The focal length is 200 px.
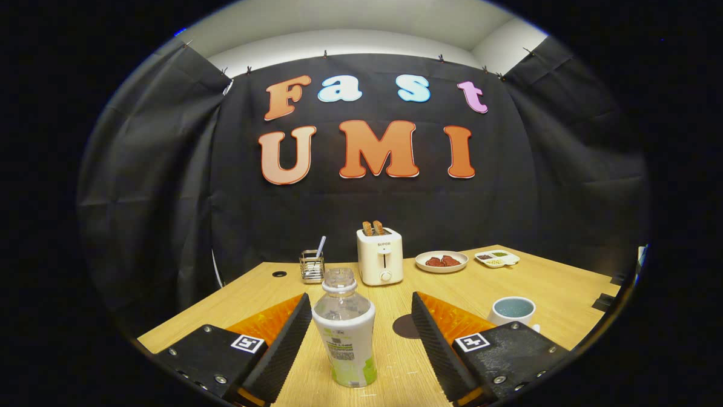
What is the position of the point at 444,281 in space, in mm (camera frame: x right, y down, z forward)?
(225, 238, 464)

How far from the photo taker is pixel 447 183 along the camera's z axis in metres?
0.799

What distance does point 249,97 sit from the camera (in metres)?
0.847

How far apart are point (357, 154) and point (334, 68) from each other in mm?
678

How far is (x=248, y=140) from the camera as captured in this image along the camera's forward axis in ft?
2.700

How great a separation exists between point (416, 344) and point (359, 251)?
1.084 feet

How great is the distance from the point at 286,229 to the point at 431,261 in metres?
0.590

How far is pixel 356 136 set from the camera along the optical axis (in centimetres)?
79.6

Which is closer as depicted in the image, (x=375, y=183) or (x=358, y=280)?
(x=358, y=280)

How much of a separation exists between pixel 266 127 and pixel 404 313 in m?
1.007

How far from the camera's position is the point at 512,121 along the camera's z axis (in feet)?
2.824

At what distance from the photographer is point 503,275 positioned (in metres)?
0.429

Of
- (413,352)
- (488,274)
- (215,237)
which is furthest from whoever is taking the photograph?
(215,237)

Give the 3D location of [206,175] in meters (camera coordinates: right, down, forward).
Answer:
(-0.761, -0.172, 0.751)

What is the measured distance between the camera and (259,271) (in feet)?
1.909

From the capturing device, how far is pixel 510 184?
82.9 centimetres

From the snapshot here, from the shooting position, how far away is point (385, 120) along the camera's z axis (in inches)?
31.84

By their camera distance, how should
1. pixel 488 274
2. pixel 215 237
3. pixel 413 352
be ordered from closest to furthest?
pixel 413 352
pixel 488 274
pixel 215 237

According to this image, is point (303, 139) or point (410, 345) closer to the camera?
point (410, 345)

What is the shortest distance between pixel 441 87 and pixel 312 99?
69.3 cm

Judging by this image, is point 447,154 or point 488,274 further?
point 447,154

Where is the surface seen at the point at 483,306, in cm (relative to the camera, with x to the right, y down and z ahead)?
(27.1, 25.6, 32.0)

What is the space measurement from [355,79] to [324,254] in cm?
100.1
